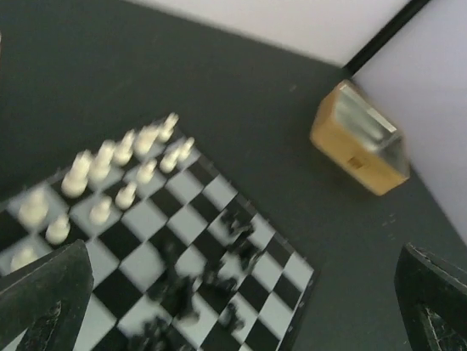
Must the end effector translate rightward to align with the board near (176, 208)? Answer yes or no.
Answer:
no
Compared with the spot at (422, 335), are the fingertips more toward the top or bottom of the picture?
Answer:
top
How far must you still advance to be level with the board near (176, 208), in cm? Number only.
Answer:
21.0
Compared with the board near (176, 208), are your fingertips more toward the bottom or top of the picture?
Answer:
bottom
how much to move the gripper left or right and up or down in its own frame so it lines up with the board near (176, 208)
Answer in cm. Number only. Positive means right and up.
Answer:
-7.2, -13.2
